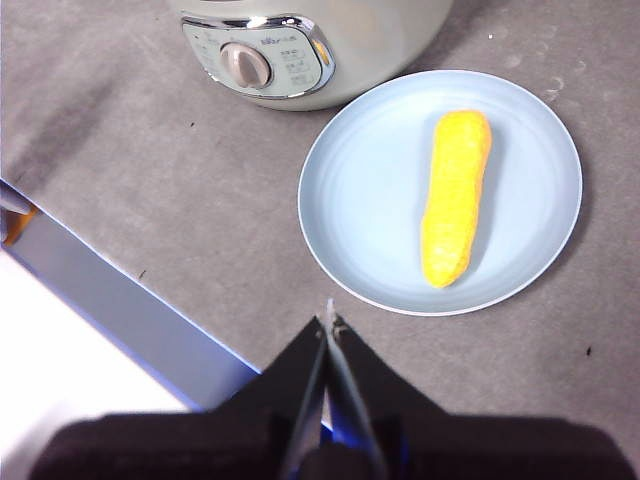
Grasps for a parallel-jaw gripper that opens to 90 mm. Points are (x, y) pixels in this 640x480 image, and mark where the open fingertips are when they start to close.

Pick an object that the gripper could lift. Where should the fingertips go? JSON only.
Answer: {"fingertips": [[416, 199], [496, 205]]}

